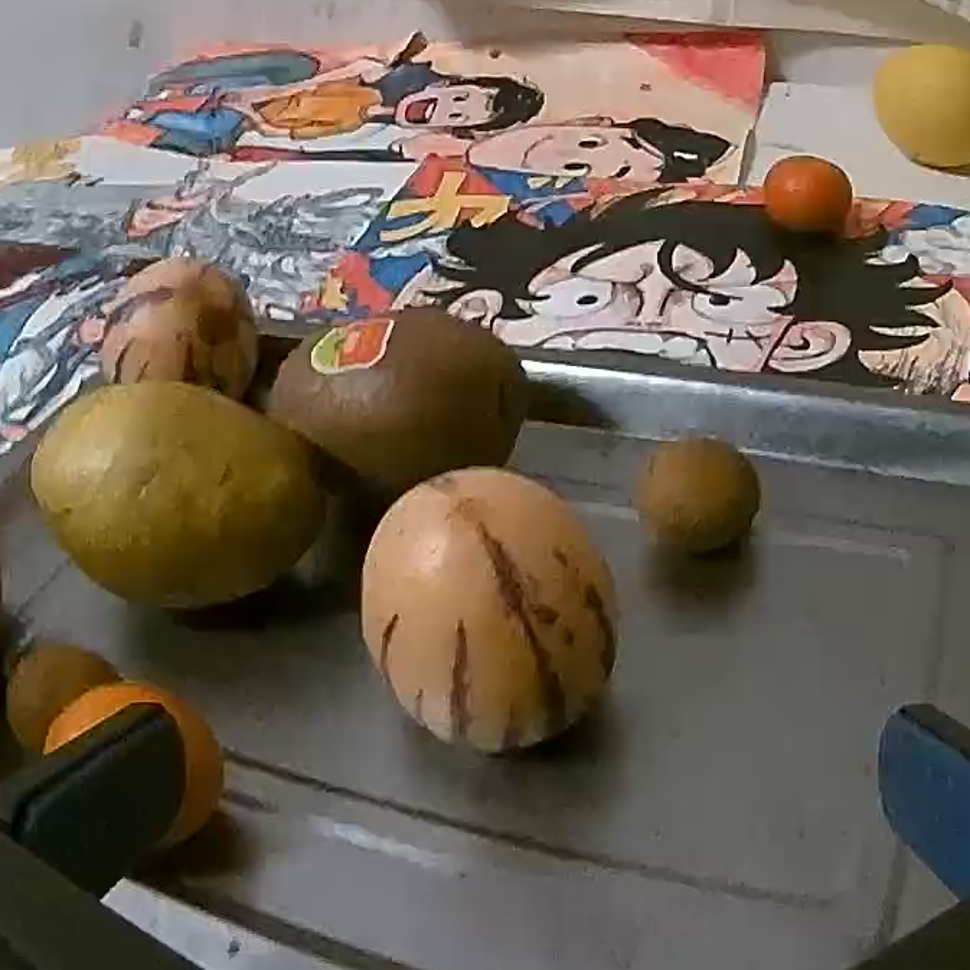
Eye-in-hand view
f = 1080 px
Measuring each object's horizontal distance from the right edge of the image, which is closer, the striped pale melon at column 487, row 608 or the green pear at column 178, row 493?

The striped pale melon

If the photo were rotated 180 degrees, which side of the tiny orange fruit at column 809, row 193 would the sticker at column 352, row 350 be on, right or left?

Right

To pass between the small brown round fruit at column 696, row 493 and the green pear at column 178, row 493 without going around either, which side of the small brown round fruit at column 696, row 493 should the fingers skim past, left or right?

Left

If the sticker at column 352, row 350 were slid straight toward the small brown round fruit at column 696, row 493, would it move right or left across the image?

Right

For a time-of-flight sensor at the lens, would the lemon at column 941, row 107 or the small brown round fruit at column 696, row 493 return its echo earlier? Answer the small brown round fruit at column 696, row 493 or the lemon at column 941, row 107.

The small brown round fruit

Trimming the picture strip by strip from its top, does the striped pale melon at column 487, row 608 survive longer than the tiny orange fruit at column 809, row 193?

Yes

